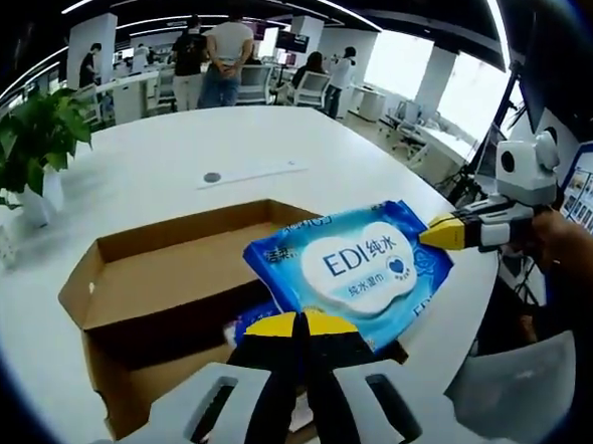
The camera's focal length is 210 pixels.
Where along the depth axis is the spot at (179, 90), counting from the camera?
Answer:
77.0 inches
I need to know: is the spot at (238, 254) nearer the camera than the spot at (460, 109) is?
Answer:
yep
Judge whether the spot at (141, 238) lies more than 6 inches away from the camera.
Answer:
yep
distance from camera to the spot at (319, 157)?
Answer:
24.2 inches
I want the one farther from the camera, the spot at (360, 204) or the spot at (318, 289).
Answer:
the spot at (360, 204)
